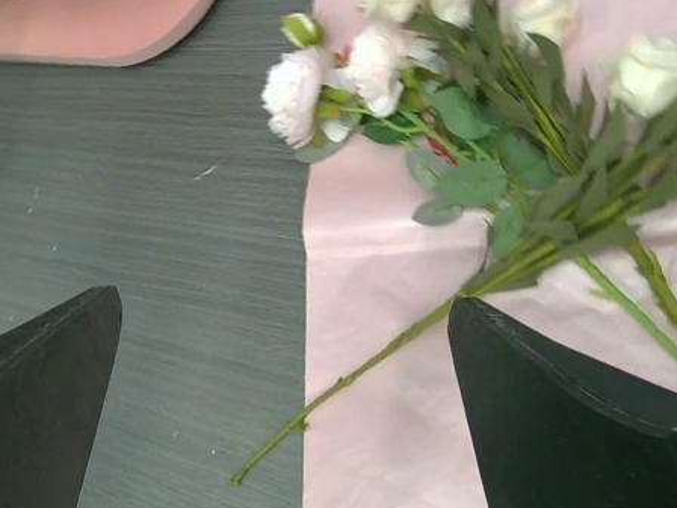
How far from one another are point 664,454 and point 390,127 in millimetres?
359

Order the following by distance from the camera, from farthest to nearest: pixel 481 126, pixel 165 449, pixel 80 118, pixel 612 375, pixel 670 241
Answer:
pixel 80 118 → pixel 165 449 → pixel 481 126 → pixel 670 241 → pixel 612 375

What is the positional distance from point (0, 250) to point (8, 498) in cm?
51.1

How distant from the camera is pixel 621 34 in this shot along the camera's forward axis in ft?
1.274

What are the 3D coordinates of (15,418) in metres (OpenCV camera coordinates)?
(-0.053, 0.027, 0.093)

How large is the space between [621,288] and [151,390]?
1.053ft

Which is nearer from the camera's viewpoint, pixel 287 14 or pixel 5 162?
pixel 287 14

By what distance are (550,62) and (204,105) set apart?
272mm

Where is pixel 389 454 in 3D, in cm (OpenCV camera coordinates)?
(3.0, 12.1, 36.3)

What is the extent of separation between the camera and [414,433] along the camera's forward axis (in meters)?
0.361

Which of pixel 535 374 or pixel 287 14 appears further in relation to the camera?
pixel 287 14

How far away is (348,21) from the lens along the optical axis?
0.460 metres

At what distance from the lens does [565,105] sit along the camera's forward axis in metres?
0.363

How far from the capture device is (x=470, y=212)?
1.249 ft

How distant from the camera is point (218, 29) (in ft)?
1.672

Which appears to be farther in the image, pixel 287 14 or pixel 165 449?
pixel 287 14

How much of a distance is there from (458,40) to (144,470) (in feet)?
1.178

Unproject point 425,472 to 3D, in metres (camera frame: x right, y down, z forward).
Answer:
(0.050, 0.128, 0.353)

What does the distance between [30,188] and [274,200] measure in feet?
0.854

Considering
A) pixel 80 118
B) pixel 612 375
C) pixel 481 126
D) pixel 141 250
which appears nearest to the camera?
pixel 612 375

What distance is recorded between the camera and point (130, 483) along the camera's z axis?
41.7 centimetres

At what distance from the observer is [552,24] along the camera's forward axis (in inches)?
14.76

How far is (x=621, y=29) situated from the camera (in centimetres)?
38.9
